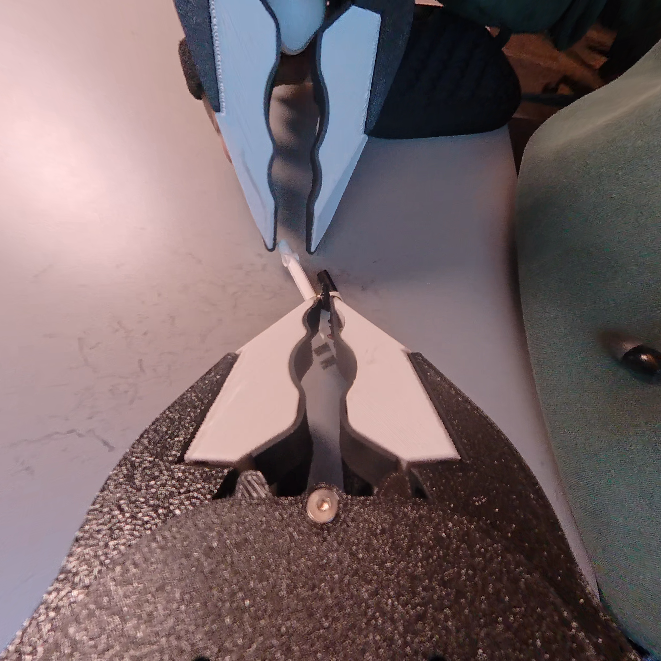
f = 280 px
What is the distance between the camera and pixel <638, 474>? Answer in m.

0.128

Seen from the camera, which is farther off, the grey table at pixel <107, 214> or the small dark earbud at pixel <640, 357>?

grey table

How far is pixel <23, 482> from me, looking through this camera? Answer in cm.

12.2

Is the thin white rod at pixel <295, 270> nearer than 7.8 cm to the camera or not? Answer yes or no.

No

